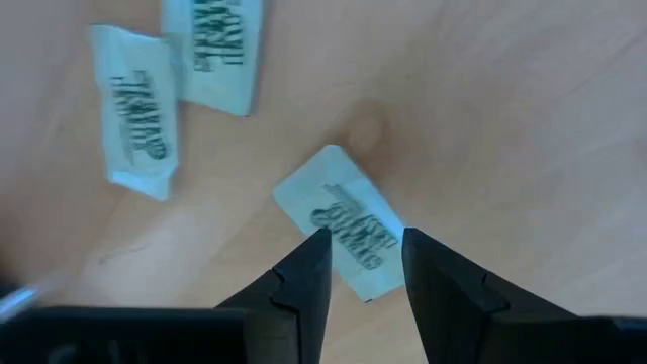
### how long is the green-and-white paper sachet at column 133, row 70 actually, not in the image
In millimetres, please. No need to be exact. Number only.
62

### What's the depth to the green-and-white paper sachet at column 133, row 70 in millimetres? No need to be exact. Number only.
119

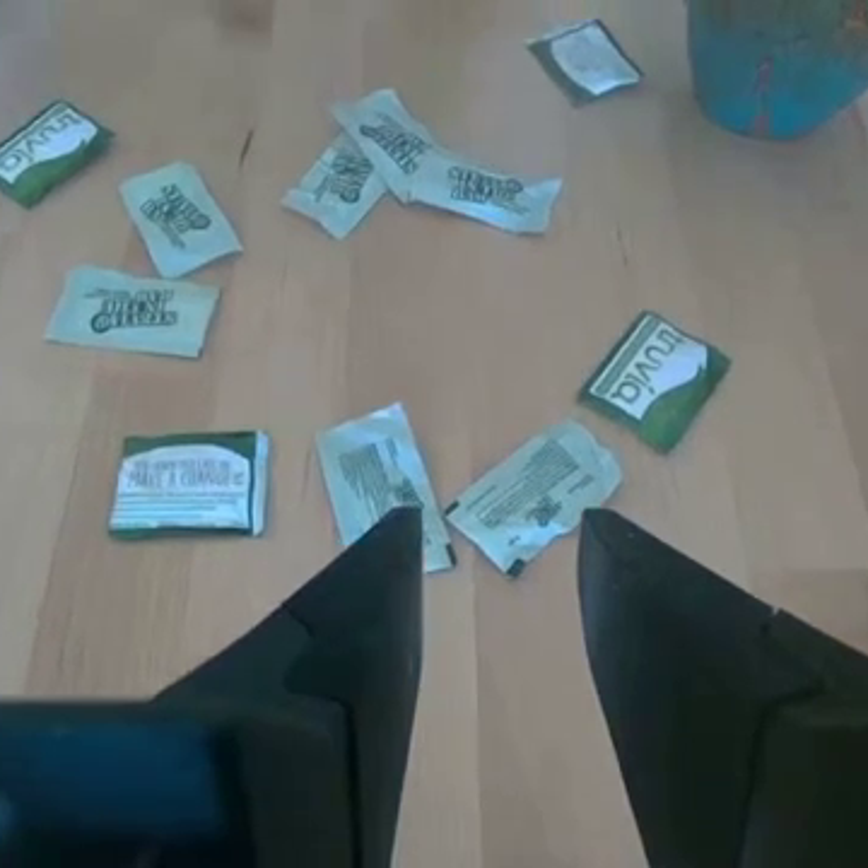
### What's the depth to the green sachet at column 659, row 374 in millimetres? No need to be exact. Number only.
299

